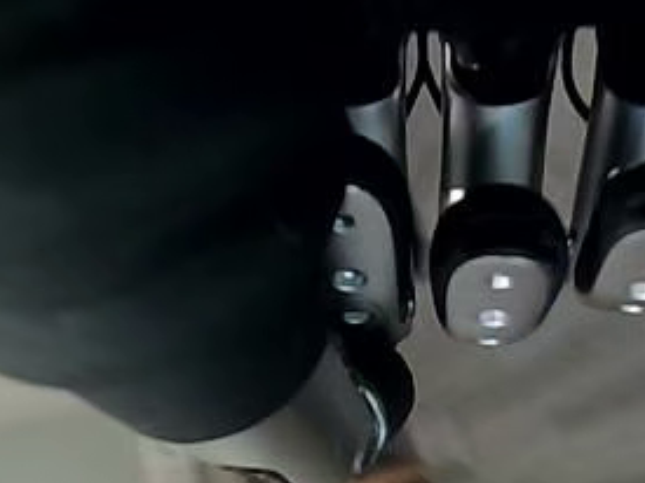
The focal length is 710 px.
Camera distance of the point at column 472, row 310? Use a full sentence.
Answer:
Relative to the camera, the point at column 472, row 310 sits at a depth of 112 millimeters.
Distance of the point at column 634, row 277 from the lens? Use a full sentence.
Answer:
Along the camera's viewing axis, the point at column 634, row 277 is 106 millimeters out.
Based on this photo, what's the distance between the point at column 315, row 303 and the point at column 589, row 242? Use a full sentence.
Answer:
A string stretched from the point at column 315, row 303 to the point at column 589, row 242 would measure 53 millimeters.
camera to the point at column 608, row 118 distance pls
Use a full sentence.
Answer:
From where the picture was taken, the point at column 608, row 118 is about 100 millimeters away.
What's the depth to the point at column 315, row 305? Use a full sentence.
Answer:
The depth of the point at column 315, row 305 is 75 millimeters.
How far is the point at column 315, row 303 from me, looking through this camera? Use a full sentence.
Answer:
The distance between the lens and the point at column 315, row 303 is 75 millimeters.
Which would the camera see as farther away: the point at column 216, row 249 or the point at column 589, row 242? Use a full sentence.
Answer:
Depth comparison of the point at column 216, row 249 and the point at column 589, row 242: the farther is the point at column 589, row 242.
